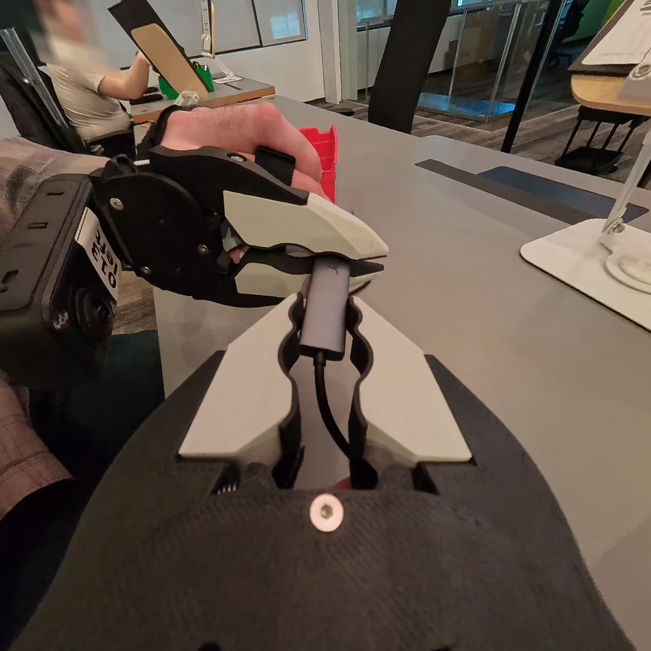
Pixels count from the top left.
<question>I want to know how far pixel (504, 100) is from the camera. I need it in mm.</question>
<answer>3219</answer>
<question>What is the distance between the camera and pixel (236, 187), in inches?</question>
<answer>5.1</answer>
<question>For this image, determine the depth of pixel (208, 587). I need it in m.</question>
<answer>0.041</answer>
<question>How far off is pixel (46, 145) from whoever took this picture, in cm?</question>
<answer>149.4</answer>
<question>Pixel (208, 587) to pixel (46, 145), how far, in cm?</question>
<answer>233.3</answer>
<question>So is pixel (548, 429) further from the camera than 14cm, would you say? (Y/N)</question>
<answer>Y.</answer>
